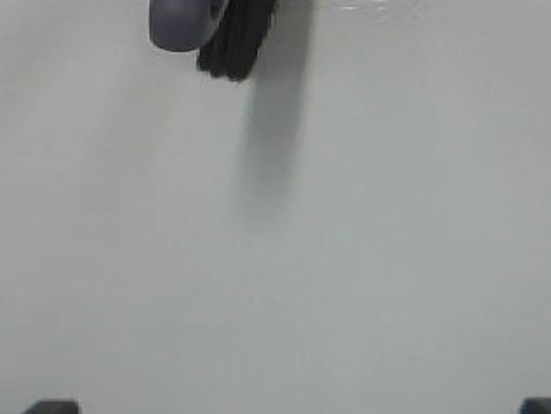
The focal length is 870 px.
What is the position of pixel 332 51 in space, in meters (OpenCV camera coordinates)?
(0.037, -0.100, 0.563)

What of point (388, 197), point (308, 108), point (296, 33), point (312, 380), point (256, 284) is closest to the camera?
point (312, 380)

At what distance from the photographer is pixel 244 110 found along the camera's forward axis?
1.705 feet

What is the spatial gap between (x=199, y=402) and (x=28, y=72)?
0.250m

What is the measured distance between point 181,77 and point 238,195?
0.341 ft

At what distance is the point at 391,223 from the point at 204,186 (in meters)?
0.104

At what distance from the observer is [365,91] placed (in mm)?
538

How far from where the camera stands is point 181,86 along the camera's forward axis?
0.532m

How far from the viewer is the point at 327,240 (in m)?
0.455

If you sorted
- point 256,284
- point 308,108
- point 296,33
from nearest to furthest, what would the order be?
point 256,284 → point 308,108 → point 296,33

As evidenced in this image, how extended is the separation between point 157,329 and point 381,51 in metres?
0.254

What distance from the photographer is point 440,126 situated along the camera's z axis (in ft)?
1.707

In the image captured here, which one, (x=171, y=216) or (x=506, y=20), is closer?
(x=171, y=216)

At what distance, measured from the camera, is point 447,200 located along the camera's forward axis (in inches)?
18.86

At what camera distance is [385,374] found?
401 mm

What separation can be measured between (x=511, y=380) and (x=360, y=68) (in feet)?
0.765

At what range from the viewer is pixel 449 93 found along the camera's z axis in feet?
1.778

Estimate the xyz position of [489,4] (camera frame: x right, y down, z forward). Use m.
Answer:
(0.149, -0.141, 0.608)

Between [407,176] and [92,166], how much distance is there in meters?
0.175

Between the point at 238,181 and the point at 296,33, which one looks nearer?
the point at 238,181

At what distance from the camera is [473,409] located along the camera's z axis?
0.391 m

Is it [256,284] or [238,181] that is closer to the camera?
[256,284]

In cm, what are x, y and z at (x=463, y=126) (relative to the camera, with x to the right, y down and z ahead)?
(11.3, -4.8, 52.2)
